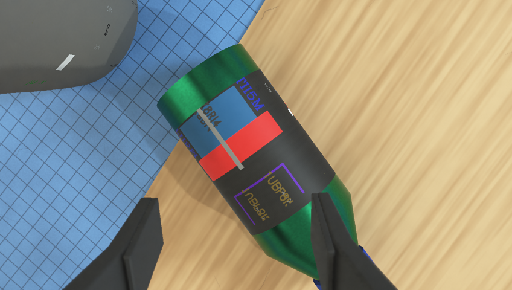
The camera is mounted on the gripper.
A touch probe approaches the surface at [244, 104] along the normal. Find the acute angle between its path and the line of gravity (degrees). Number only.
29
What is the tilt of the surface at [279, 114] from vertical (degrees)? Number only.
33
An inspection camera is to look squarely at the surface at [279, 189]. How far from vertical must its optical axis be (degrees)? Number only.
6
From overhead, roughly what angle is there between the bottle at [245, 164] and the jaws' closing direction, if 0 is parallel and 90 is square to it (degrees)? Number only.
55
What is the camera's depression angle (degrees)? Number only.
81
